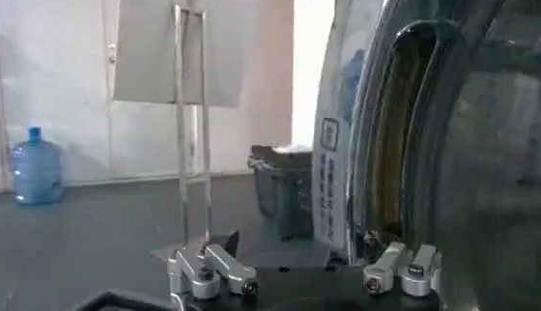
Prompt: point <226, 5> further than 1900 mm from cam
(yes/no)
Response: No.

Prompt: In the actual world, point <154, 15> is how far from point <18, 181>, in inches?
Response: ~70.5 in.

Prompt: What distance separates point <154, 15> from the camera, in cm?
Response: ~124.4 cm.

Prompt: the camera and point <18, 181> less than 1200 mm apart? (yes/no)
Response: No.

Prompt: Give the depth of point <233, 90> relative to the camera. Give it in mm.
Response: ~1531 mm.

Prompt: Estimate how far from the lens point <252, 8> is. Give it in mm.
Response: ~1477 mm.

